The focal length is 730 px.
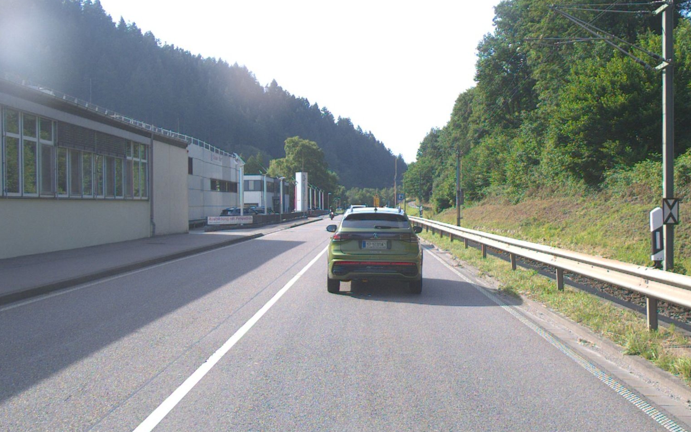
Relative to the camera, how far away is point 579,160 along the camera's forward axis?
147 feet

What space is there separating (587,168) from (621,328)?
38926 mm

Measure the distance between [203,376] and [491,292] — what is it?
8016mm

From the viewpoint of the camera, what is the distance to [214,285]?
14218 millimetres

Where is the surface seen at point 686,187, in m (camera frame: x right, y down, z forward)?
(15.51, -1.25, 32.59)

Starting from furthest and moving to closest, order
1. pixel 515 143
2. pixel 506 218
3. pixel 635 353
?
1. pixel 515 143
2. pixel 506 218
3. pixel 635 353

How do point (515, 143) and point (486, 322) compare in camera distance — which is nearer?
point (486, 322)

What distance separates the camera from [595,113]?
43.5 metres

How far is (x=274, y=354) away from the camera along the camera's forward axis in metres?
7.61

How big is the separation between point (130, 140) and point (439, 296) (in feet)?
60.2

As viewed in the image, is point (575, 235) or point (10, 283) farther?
point (575, 235)

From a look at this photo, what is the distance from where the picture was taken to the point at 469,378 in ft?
21.8

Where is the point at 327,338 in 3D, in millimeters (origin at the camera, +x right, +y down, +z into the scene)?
(-214, 1366, 8575)

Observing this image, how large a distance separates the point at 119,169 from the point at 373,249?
57.5 ft

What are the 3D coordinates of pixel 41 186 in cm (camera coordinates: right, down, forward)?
(-830, -77, 2039)

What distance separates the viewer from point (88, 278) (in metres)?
14.6

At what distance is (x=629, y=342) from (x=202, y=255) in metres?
16.8

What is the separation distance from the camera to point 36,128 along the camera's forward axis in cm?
2011

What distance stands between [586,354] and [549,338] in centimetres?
96

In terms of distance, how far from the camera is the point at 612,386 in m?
6.23

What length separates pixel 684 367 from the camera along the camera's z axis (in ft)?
20.9

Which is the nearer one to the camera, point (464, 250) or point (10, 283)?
point (10, 283)

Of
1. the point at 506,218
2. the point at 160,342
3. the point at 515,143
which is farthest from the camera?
the point at 515,143
